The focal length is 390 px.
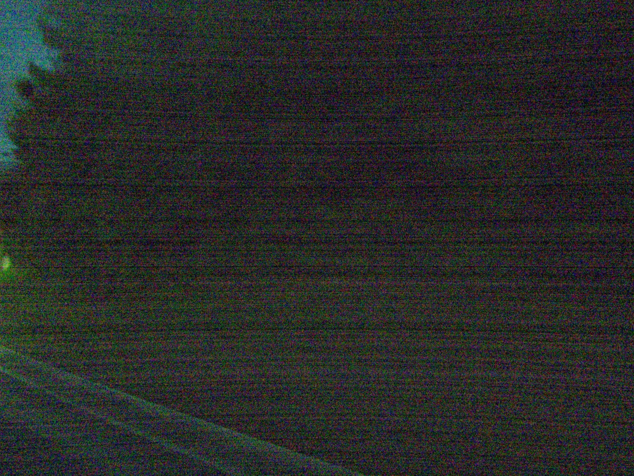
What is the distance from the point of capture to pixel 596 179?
6.67m

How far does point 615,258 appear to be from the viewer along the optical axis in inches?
225

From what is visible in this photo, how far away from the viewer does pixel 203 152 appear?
934cm

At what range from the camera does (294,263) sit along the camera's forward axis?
29.1ft

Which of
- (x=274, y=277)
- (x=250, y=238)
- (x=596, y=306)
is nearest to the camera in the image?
(x=596, y=306)

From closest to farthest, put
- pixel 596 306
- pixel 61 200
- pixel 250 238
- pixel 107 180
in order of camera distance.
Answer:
pixel 596 306
pixel 250 238
pixel 107 180
pixel 61 200

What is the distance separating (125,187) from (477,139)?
10.3 metres

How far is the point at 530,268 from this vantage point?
6.38 metres

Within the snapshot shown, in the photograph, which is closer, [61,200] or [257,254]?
[257,254]

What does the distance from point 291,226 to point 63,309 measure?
21.9 feet

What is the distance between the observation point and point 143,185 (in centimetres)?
1027

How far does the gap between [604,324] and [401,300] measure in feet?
9.33

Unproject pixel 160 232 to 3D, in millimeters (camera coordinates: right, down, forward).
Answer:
(-4128, -140, 10302)

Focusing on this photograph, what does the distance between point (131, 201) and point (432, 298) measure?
32.1 feet

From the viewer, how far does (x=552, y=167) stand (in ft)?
24.7

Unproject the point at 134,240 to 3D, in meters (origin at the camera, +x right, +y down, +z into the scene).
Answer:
(-5.58, 0.09, 11.95)

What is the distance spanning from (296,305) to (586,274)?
16.1 ft

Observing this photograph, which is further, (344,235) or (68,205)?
(68,205)

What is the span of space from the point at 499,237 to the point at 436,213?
5.08ft

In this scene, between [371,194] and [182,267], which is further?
[182,267]

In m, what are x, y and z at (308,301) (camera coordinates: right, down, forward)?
(-0.17, 1.22, 7.72)

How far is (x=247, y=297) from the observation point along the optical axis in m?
8.74

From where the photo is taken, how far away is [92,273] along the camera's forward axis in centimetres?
1642
